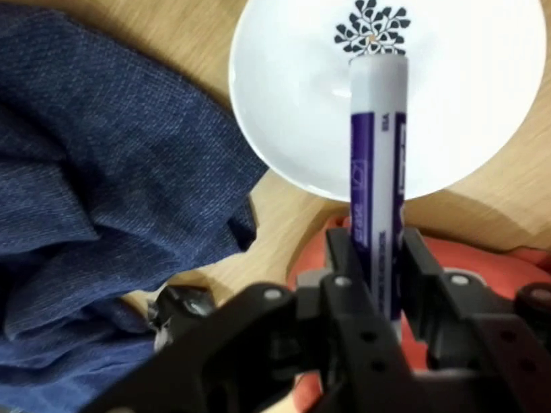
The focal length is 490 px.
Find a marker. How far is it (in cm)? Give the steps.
Location: (377, 71)
Edges: (351, 195), (404, 196)
Apparent size = sqrt((404 - 351)**2 + (196 - 195)**2) = 53 px
True size ~ 1.6 cm
Depth = focal length * true size / apparent size = 490 * 1.6 / 53 = 14.8 cm
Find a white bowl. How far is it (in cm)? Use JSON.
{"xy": [457, 11], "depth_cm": 25.4}
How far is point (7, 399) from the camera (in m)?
0.583
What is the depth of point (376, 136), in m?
0.148
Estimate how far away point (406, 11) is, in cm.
26.7
